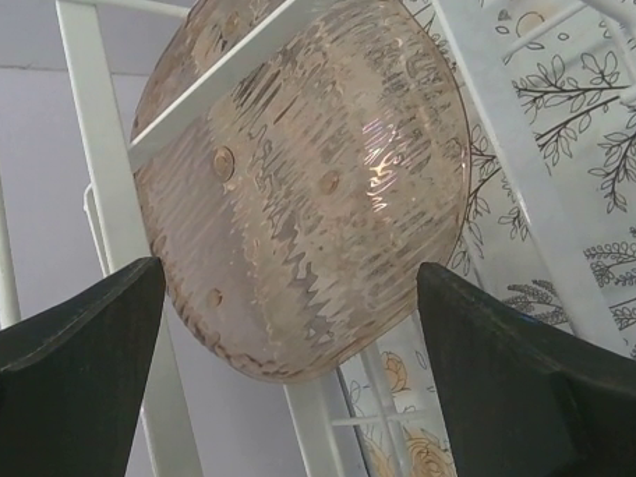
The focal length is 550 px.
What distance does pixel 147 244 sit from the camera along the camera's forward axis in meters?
0.18

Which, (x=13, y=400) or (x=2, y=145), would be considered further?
(x=2, y=145)

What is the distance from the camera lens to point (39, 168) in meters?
0.26

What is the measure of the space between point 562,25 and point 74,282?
0.22 m

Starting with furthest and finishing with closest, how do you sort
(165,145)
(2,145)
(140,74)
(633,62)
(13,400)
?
1. (140,74)
2. (2,145)
3. (165,145)
4. (633,62)
5. (13,400)

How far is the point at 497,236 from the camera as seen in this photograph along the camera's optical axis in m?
0.19

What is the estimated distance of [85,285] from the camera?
0.25m

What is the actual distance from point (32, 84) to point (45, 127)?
0.02 metres

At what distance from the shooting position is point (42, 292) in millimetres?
239

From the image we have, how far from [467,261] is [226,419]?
148mm

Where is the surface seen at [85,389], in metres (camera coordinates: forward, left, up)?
(0.096, 0.041, -0.027)

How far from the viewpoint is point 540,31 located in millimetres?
171

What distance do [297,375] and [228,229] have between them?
0.06m

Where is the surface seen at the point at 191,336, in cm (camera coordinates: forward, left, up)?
(27.7, 6.4, -4.9)

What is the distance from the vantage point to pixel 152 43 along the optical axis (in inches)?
10.96

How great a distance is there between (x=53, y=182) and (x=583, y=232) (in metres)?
0.23

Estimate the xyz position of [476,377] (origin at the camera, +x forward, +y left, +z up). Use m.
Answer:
(0.106, -0.030, -0.026)

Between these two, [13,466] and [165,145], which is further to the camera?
[165,145]

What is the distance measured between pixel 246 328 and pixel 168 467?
0.174 ft

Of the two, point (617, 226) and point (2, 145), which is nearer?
point (617, 226)

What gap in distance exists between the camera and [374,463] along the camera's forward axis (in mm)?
250

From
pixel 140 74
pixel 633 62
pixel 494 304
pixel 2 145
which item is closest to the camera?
pixel 494 304

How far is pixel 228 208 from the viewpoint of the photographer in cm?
20.5
